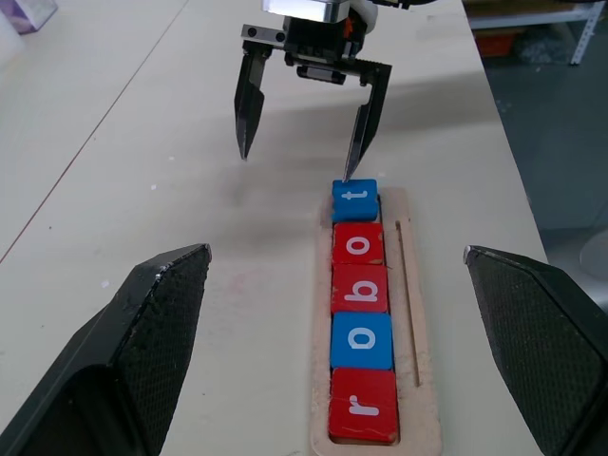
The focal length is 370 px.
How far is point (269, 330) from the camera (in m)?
0.202
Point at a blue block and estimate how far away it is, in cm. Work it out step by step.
Location: (362, 334)
Opposite edges: (332, 341), (391, 341)
Span in pixels = 391 - 332 = 59 px
Actual span ≈ 3.0 cm
Distance = focal length * actual span / span in pixels = 370 * 3.0 / 59 = 18.8 cm
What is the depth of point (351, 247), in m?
0.226
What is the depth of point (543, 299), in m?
0.070
